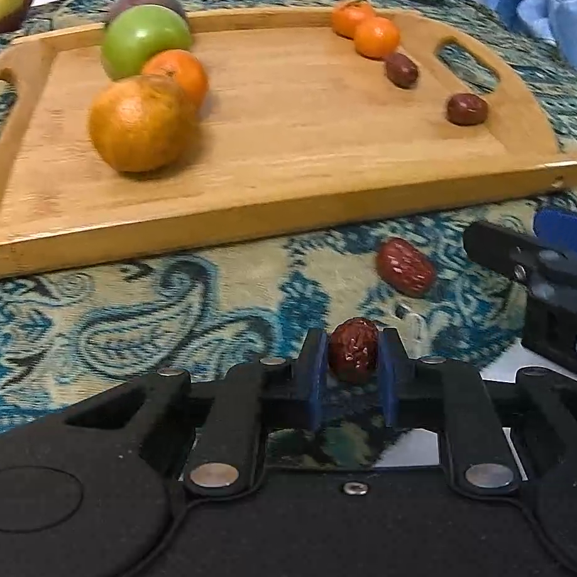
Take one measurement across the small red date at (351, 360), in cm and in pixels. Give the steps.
Real span ≈ 2.1 cm
Edge pixels: (349, 384), (355, 317)
Apparent span = sqrt((355 - 349)^2 + (384 - 317)^2) = 67 px
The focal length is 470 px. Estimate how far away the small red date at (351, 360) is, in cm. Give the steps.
Depth = focal length * real span / apparent span = 470 * 2.1 / 67 = 14.7 cm
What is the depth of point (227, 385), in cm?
8.9
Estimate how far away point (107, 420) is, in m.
0.07
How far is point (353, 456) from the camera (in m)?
0.16
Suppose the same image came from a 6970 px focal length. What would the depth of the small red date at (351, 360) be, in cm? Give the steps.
Depth = focal length * real span / apparent span = 6970 * 2.1 / 67 = 218.5 cm
